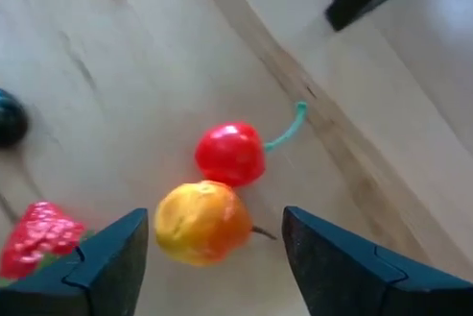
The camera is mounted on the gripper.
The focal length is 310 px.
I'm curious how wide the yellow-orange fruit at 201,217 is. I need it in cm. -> 3.0 cm
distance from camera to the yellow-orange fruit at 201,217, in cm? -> 9.9 cm
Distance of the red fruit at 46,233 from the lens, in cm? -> 10.0 cm
